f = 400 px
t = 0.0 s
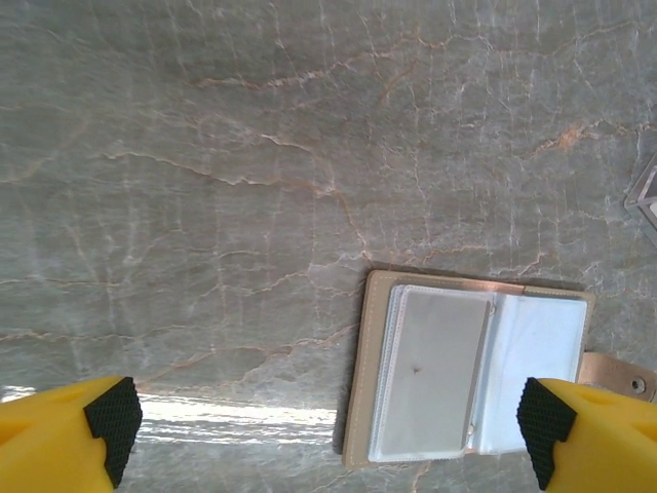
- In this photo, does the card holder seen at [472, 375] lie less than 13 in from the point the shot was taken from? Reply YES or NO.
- YES
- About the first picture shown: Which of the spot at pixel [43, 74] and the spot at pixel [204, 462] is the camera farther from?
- the spot at pixel [204, 462]
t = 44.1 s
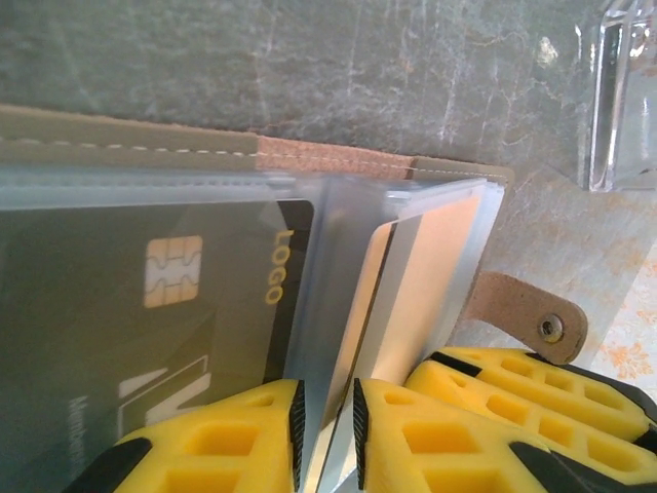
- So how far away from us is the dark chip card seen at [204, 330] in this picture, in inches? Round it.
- approx. 3 in
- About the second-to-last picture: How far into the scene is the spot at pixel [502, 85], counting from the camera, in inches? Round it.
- approx. 9 in
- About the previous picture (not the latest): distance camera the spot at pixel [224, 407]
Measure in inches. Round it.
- approx. 7 in
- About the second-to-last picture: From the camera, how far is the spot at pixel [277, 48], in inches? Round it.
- approx. 7 in
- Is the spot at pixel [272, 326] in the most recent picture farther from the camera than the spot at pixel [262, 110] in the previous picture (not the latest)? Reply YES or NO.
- NO
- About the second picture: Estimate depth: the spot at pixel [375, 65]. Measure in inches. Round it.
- approx. 3 in
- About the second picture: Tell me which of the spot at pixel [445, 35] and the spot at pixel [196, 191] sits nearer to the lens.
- the spot at pixel [196, 191]
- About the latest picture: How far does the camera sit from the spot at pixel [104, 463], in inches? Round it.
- approx. 2 in
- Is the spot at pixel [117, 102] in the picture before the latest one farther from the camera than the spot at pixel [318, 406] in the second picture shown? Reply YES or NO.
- YES
